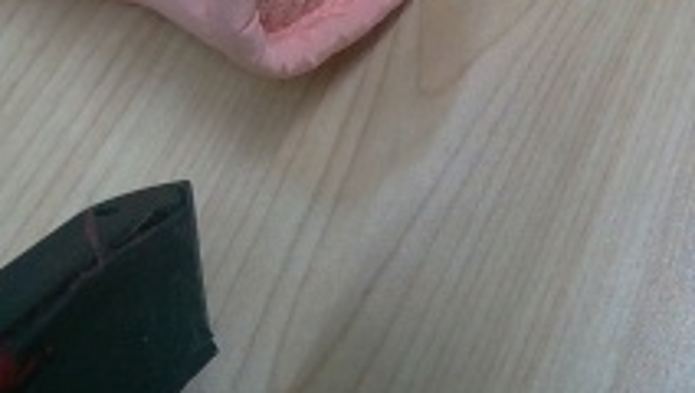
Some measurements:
For the spot at <54, 365> and the spot at <319, 221>, whose distance to the camera is larger? Answer: The spot at <319, 221>
depth of the spot at <454, 50> Answer: Approx. 13.6 cm
From where this photo was taken, how far away is the spot at <513, 201>? Answer: Approx. 12.0 cm
I want to know how far the spot at <588, 286> is from the camera. Answer: Approx. 11.1 cm
depth from camera for the spot at <388, 67> Answer: Approx. 13.8 cm
Checking: how far is the spot at <496, 185> from my camera right now? Answer: Approx. 12.2 cm
